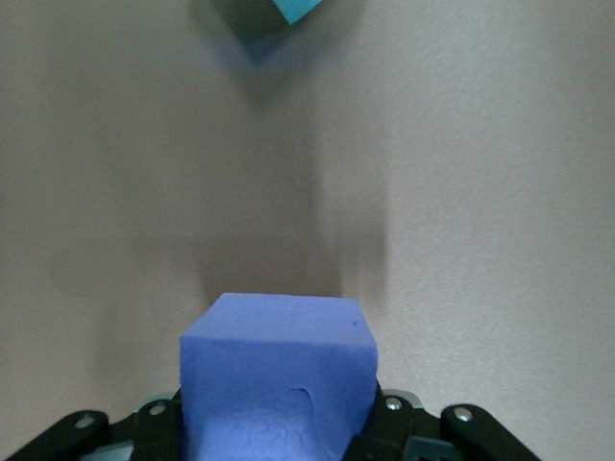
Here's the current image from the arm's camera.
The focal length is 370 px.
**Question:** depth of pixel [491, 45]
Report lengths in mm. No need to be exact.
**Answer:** I'd estimate 172 mm.

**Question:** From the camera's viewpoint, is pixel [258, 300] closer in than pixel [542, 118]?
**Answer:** yes

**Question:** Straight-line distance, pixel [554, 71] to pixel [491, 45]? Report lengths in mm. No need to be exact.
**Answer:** Looks like 31 mm.

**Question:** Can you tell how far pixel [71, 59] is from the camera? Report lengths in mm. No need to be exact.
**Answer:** About 193 mm from the camera.

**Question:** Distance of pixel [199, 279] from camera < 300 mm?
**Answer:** yes

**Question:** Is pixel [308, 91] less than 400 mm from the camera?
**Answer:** yes

